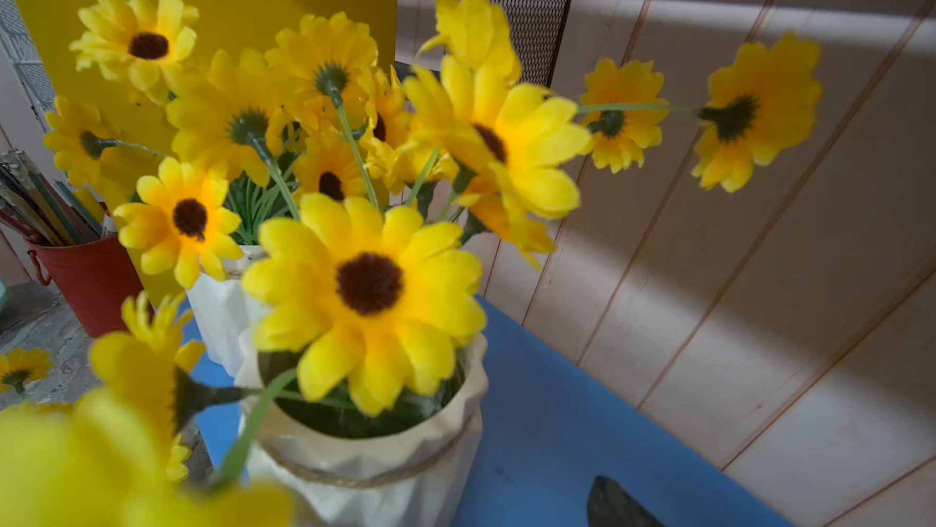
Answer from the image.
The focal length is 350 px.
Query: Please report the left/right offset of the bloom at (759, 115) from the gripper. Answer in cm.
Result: That's 10.2 cm right.
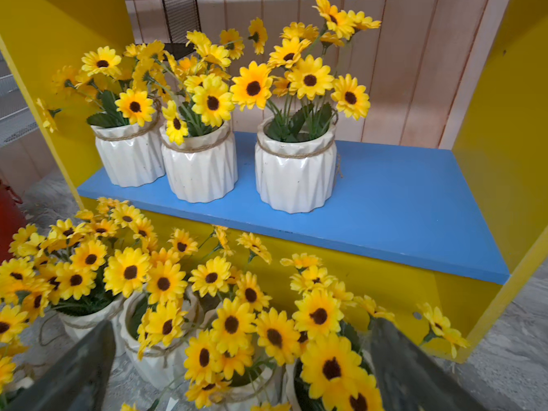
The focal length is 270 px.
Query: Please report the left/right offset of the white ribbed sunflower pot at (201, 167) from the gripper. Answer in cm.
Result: That's 5.2 cm left.
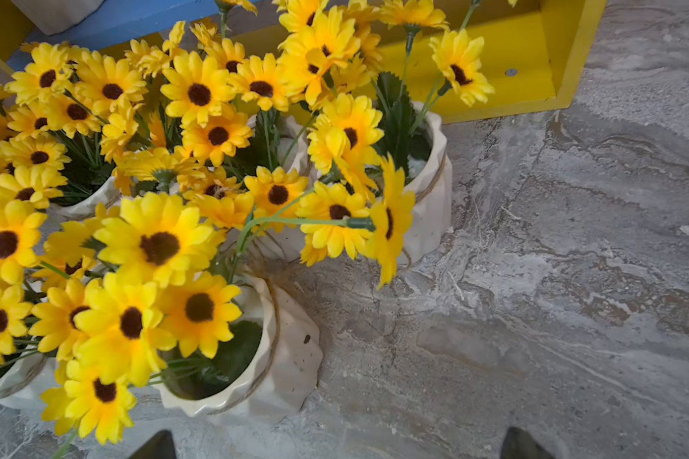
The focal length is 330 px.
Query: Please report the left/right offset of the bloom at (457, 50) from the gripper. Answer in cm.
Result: That's 5.7 cm right.
